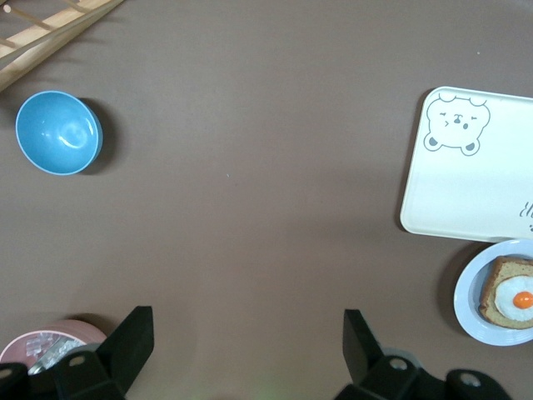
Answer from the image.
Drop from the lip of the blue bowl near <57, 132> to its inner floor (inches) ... 1.5
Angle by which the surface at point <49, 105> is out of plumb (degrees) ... 44
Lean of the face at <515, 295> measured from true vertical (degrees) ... 79
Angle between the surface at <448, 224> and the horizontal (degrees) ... 1
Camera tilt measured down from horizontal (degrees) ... 79
